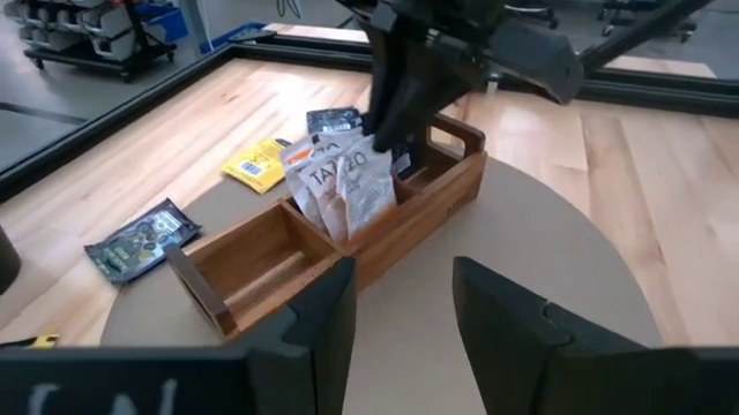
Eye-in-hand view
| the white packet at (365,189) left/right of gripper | left |
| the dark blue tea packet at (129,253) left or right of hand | left |
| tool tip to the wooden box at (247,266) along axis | 5.6 inches |
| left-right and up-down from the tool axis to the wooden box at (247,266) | left: 4.0 inches, down: 2.9 inches |
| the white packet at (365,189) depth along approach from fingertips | 6.5 inches |
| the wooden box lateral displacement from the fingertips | left: 4.0 inches |
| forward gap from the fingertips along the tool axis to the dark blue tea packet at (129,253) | 6.6 inches |
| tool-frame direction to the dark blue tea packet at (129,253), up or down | down |
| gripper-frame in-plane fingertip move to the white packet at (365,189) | left: 0.6 inches, down: 0.9 inches |
